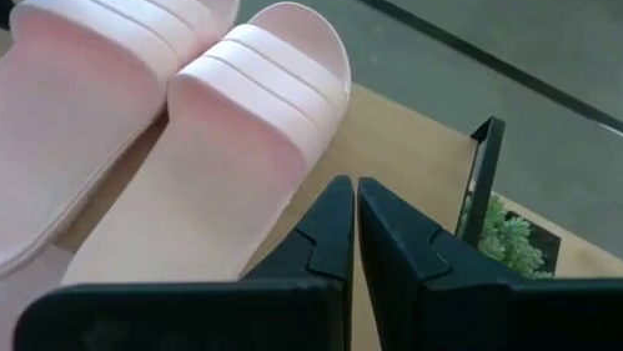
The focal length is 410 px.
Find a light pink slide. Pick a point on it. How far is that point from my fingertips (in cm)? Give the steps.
Where the fingertips would meet: pixel (364, 196), depth ~ 10.9 cm
Light pink slide: pixel (259, 96), depth ~ 24.2 cm
Ahead = object depth - fingertip depth = 24.2 - 10.9 = 13.3 cm
Right of the fingertips ~ -5.0 cm
Down from the fingertips ~ -3.6 cm
Straight-line distance = sqrt(ahead**2 + right**2 + down**2) = sqrt(13.3**2 + (-5.0)**2 + (-3.6)**2) = 14.7 cm
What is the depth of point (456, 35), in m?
1.85
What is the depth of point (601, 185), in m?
1.61
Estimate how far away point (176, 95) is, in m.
0.25
